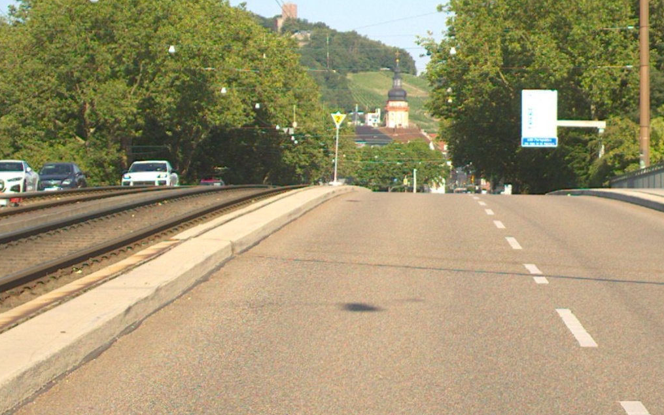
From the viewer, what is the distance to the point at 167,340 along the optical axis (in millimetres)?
15346

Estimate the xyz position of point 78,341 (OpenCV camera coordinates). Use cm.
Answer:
(-152, 80, 1363)

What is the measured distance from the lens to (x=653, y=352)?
14660mm

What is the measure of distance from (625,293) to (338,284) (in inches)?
102

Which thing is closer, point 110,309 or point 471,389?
point 471,389

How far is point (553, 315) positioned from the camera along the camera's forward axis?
17238 mm

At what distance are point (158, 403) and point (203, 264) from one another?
27.7 feet

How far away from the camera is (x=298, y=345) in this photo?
48.9 ft

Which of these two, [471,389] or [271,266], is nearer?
[471,389]

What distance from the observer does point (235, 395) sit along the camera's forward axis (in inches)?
486

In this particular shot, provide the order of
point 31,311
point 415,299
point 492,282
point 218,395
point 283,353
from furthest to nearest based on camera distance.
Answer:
point 492,282
point 415,299
point 31,311
point 283,353
point 218,395

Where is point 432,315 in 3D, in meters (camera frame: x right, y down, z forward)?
(0.77, 0.82, 17.23)

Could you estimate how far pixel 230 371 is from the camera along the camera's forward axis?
1345 cm

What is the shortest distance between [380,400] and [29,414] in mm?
1895

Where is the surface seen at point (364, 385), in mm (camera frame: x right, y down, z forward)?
(188, 1003, 12784)

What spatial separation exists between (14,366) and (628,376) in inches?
142

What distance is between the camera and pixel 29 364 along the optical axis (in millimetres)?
12367

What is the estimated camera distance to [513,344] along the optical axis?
49.1ft

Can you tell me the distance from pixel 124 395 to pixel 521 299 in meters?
6.83

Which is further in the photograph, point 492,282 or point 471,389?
point 492,282

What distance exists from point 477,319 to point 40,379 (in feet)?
18.1

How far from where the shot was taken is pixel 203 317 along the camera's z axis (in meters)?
17.0

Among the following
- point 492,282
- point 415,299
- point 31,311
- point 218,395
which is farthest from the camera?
point 492,282
